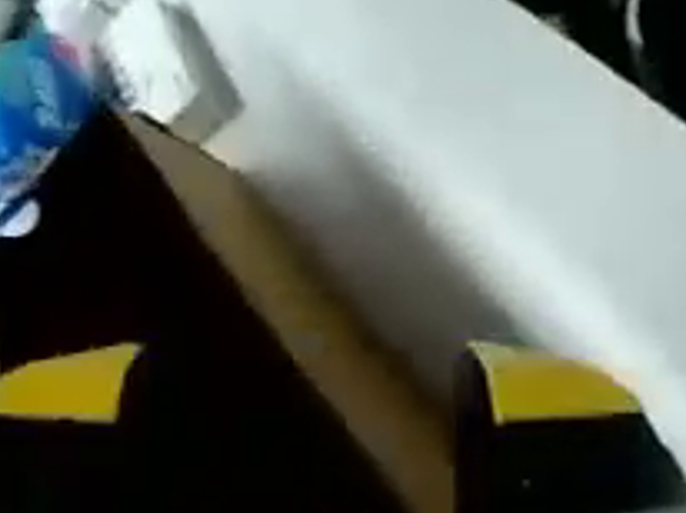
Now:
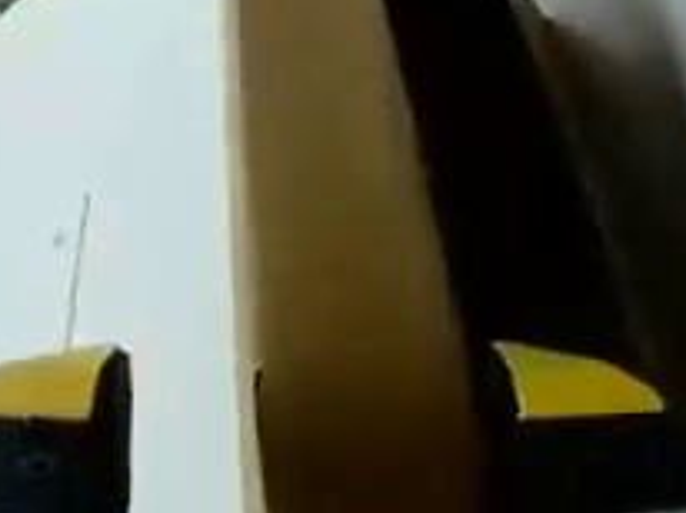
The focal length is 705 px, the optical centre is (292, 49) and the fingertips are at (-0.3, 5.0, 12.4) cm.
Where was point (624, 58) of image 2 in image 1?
[318, 177]
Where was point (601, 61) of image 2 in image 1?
[297, 189]
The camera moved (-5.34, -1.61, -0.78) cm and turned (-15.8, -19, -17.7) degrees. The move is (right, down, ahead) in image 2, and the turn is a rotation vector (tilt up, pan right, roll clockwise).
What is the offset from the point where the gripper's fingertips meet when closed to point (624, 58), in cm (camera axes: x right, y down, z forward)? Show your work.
Same point in image 1: (318, 177)
Lens distortion: too large to triangulate
Estimated depth ≈ 32.5 cm
Right of the camera ≈ 16.6 cm
Down from the camera ≈ 0.5 cm
Offset = (right, down, depth) − fingertips = (16.6, 0.5, 32.5) − (-0.3, 5.0, 12.4) = (16.9, -4.5, 20.1) cm
Would closing now pinch that exact spot? no
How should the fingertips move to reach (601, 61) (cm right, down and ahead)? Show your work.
Same point in image 1: (297, 189)
Lens distortion: too large to triangulate
Estimated depth ≈ 33.4 cm
Right of the camera ≈ 15.7 cm
Down from the camera ≈ 0.6 cm
Offset = (right, down, depth) − fingertips = (15.7, 0.6, 33.4) − (-0.3, 5.0, 12.4) = (16.0, -4.4, 21.0) cm
Would closing now pinch that exact spot? no
